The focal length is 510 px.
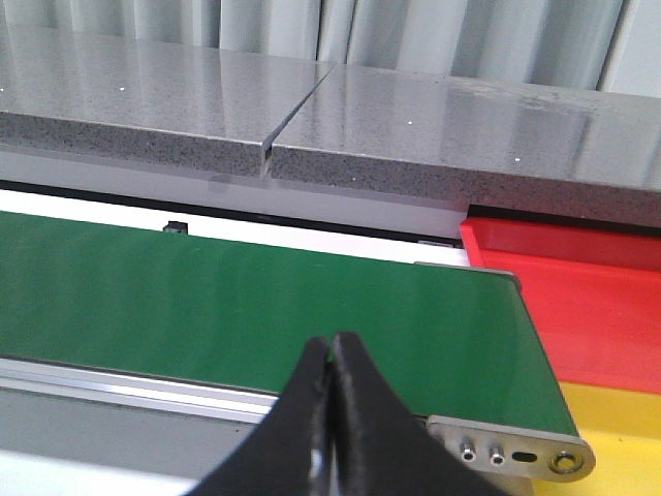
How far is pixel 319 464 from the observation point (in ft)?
0.22

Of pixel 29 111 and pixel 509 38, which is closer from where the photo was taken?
pixel 29 111

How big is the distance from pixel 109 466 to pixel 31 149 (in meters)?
0.42

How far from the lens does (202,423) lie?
26.6cm

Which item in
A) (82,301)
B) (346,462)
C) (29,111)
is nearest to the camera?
(346,462)

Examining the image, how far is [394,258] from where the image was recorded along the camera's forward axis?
534mm

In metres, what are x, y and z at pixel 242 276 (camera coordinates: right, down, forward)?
(-0.058, 0.027, 0.347)

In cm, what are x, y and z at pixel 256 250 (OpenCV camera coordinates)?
(-5.3, 1.1, 37.9)

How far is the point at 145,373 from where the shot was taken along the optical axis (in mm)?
262

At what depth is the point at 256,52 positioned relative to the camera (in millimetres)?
1156

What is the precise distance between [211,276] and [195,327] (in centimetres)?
5.4

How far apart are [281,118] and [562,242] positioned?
35.1 cm

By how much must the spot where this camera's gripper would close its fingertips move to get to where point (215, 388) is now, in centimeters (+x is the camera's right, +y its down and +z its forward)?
(-5.9, 4.4, 14.0)

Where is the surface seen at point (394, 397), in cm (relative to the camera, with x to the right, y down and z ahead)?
(1.1, 2.7, 8.5)

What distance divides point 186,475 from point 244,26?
1.04 m

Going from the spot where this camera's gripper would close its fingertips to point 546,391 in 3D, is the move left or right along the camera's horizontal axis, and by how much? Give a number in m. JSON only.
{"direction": "right", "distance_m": 0.114}

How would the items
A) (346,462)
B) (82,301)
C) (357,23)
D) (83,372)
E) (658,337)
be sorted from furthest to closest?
(357,23) > (658,337) > (82,301) > (83,372) > (346,462)

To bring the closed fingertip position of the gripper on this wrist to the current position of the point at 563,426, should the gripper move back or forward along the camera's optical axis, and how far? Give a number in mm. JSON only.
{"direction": "forward", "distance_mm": 135}

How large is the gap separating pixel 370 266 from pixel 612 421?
189mm

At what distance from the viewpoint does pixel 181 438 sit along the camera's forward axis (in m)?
0.27

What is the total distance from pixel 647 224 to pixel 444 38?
0.72 meters

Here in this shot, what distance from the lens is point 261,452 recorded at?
7.0 cm

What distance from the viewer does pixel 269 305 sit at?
0.32 metres

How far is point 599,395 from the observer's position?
33.6 cm

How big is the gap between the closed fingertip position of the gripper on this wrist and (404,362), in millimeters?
177

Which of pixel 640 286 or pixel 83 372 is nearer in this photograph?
pixel 83 372

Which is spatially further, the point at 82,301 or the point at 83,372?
the point at 82,301
